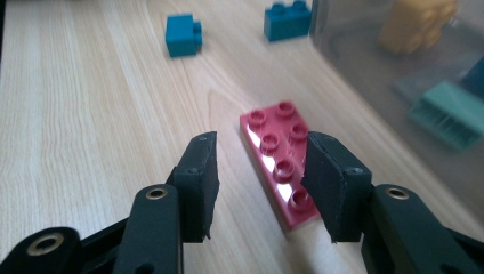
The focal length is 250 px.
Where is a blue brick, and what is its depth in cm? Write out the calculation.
Position in the image: (184, 40)
Endpoints: (166, 35), (201, 35)
Size in the image = 201 - 166 = 35 px
True size ≈ 2.4 cm
Distance from the camera = focal length × true size / size in the image = 250 × 2.4 / 35 = 17.1 cm
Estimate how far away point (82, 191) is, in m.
0.124
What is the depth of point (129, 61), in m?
0.181
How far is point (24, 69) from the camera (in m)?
0.180
